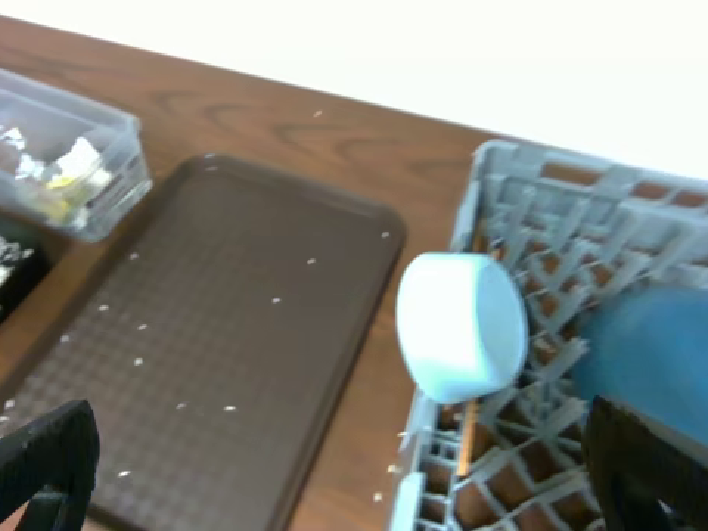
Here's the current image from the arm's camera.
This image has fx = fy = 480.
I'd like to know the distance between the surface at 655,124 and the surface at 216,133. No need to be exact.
roughly 22 inches

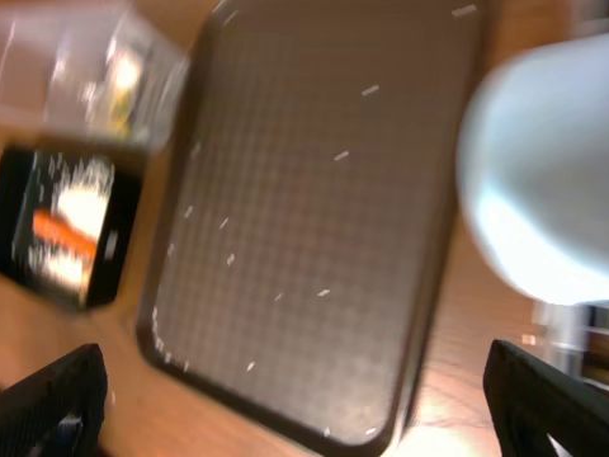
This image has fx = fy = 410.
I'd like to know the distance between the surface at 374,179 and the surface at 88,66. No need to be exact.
roughly 18 inches

